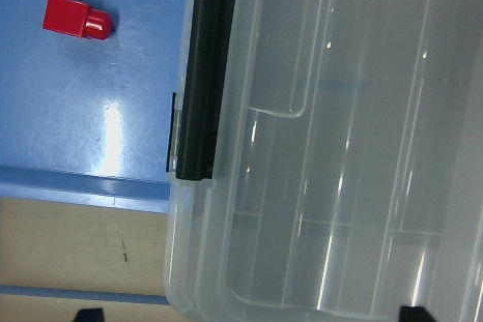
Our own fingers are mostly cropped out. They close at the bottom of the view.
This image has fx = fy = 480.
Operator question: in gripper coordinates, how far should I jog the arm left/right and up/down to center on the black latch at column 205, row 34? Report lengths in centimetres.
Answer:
left by 2.0, up by 10.8
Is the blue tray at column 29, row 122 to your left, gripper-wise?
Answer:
Yes.
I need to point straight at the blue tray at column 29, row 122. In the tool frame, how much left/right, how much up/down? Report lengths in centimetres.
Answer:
left by 20.0, up by 4.1
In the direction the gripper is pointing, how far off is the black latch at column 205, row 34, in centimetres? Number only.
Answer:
14.8
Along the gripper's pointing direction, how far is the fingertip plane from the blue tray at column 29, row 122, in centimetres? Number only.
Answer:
32.5
